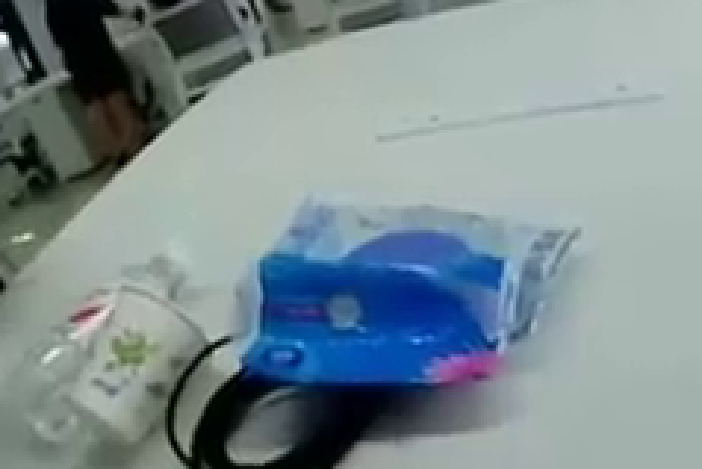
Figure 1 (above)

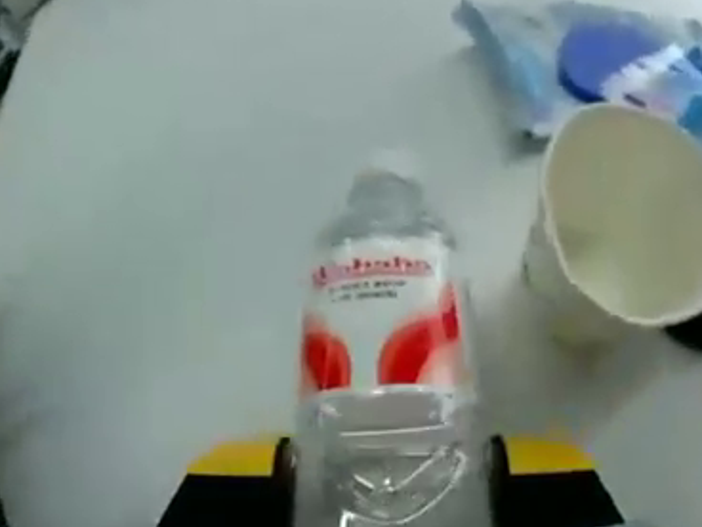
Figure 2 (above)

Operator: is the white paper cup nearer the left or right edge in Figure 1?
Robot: Left
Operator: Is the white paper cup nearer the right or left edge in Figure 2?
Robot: Right
